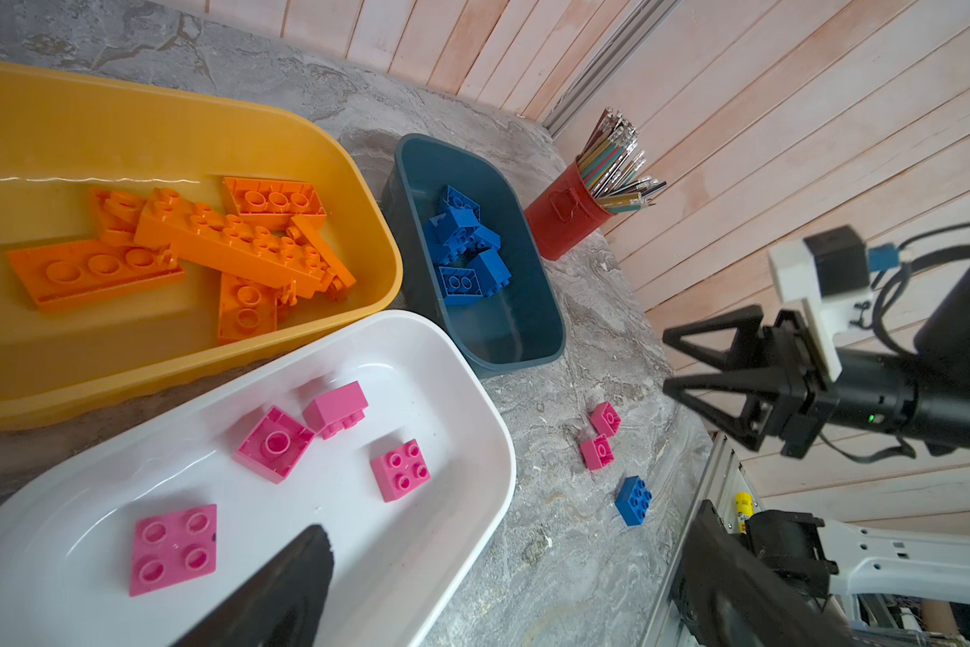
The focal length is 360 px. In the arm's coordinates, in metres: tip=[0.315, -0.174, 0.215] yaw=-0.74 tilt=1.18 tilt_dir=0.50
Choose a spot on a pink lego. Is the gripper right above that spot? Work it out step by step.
Pink lego: at (174, 540)
Going straight down, the gripper lands at: (305, 576)
Gap right in the picture ≈ -0.071 m
Gap up in the picture ≈ 0.012 m
Picture right, in the arm's axes = (cos(yaw), sin(yaw)) = (cos(-0.74), sin(-0.74)) = (0.738, -0.674)
Picture up, in the arm's axes = (-sin(yaw), cos(yaw)) = (0.674, 0.738)
Move = gap right × picture right + gap up × picture up = -0.071 × (0.738, -0.674) + 0.012 × (0.674, 0.738) = (-0.044, 0.057) m
New position = tip + move = (0.315, -0.174) + (-0.044, 0.057) = (0.271, -0.117) m
Distance to move = √((-0.044)² + 0.057²) = 0.072 m
Lined up (within 0.02 m)? 0.072 ≥ 0.02, so no
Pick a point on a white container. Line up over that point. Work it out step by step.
White container: at (407, 546)
Going straight down, the gripper lands at: (305, 576)
Gap right in the picture ≈ 0.065 m
Gap up in the picture ≈ 0.018 m
Picture right, in the arm's axes = (cos(yaw), sin(yaw)) = (cos(-0.74), sin(-0.74)) = (0.738, -0.674)
Picture up, in the arm's axes = (-sin(yaw), cos(yaw)) = (0.674, 0.738)
Move = gap right × picture right + gap up × picture up = 0.065 × (0.738, -0.674) + 0.018 × (0.674, 0.738) = (0.060, -0.031) m
New position = tip + move = (0.315, -0.174) + (0.060, -0.031) = (0.375, -0.205) m
Distance to move = √(0.060² + (-0.031)²) = 0.068 m
Already lined up (within 0.02 m)? 0.068 ≥ 0.02, so no
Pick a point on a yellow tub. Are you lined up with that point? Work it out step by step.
Yellow tub: at (88, 131)
Going straight down, the gripper lands at: (305, 576)
Gap right in the picture ≈ -0.187 m
Gap up in the picture ≈ 0.203 m
Picture right, in the arm's axes = (cos(yaw), sin(yaw)) = (cos(-0.74), sin(-0.74)) = (0.738, -0.674)
Picture up, in the arm's axes = (-sin(yaw), cos(yaw)) = (0.674, 0.738)
Move = gap right × picture right + gap up × picture up = -0.187 × (0.738, -0.674) + 0.203 × (0.674, 0.738) = (-0.001, 0.276) m
New position = tip + move = (0.315, -0.174) + (-0.001, 0.276) = (0.314, 0.102) m
Distance to move = √((-0.001)² + 0.276²) = 0.276 m
Lined up (within 0.02 m)? 0.276 ≥ 0.02, so no
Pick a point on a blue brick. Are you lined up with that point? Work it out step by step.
Blue brick: at (634, 497)
Going straight down, the gripper lands at: (305, 576)
Gap right in the picture ≈ 0.348 m
Gap up in the picture ≈ 0.080 m
Picture right, in the arm's axes = (cos(yaw), sin(yaw)) = (cos(-0.74), sin(-0.74)) = (0.738, -0.674)
Picture up, in the arm's axes = (-sin(yaw), cos(yaw)) = (0.674, 0.738)
Move = gap right × picture right + gap up × picture up = 0.348 × (0.738, -0.674) + 0.080 × (0.674, 0.738) = (0.311, -0.176) m
New position = tip + move = (0.315, -0.174) + (0.311, -0.176) = (0.626, -0.350) m
Distance to move = √(0.311² + (-0.176)²) = 0.357 m
Lined up (within 0.02 m)? 0.357 ≥ 0.02, so no
